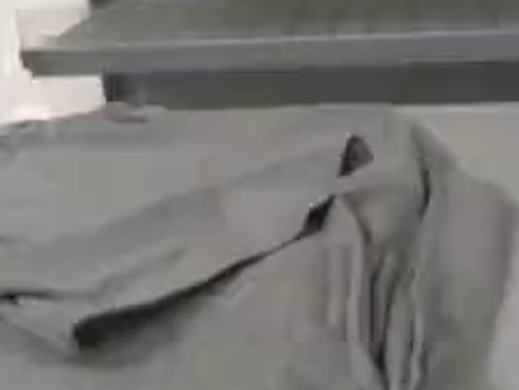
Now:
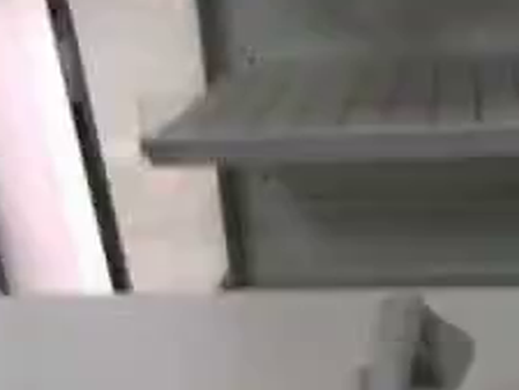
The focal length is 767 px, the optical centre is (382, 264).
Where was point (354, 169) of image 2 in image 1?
[235, 92]
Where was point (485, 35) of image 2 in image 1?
out of view
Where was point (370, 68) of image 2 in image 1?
out of view
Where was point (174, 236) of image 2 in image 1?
hidden
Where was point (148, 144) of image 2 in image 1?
[28, 53]
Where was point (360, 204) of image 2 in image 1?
hidden
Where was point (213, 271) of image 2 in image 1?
hidden
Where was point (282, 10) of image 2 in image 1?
out of view
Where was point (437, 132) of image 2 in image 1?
[291, 43]
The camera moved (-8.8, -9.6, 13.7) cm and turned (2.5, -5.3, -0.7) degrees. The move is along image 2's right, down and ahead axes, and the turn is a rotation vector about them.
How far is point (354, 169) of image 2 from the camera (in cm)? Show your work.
In image 1: (235, 92)
Lens distortion: small
Without the rotation = (235, 92) rotated by (-2.5, 5.3, 0.7) degrees = (310, 128)
Parallax in x = 310 - 354 = -44 px
Pixels from centre = 310 - 382 = -72 px
Depth = (focal length · move right - pixels from centre · move ahead) / parallax = (767 · (-8.8) - (-72) · 13.7) / (-44) = (-6749.6 - (-986.4)) / (-44) = -5763.2 / (-44) = 131.0 cm
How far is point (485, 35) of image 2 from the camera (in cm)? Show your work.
In image 1: out of view, so can't triangulate
Depth ≈ 122.6 cm
